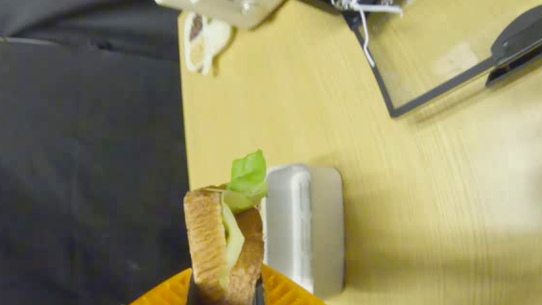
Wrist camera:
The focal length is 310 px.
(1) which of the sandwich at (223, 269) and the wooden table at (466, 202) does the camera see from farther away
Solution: the wooden table
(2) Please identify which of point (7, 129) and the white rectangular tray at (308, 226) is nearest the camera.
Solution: the white rectangular tray at (308, 226)
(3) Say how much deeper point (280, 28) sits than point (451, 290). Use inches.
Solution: 7.9 inches
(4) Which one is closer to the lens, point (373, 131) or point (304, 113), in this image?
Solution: point (373, 131)
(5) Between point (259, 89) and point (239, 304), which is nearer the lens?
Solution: point (239, 304)
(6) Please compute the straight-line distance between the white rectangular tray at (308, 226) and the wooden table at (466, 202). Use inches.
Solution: 5.2 inches
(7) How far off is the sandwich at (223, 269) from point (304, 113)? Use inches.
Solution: 10.5 inches
